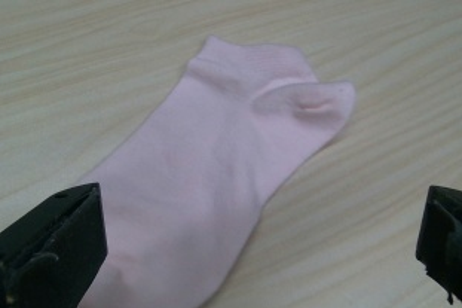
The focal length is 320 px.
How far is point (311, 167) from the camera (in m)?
0.178
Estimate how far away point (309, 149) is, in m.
0.181
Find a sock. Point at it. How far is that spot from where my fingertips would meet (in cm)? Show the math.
Where the fingertips would meet: at (259, 200), depth ≈ 11.4 cm
Sock: at (248, 115), depth ≈ 18.2 cm
Ahead = object depth − fingertip depth = 18.2 − 11.4 = 6.8 cm
Right of the fingertips ≈ 0.0 cm
Down from the fingertips ≈ -4.3 cm
Straight-line distance = √(ahead² + right² + down²) = √(6.8² + 0.0² + (-4.3)²) = 8.0 cm
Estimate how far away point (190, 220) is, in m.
0.158
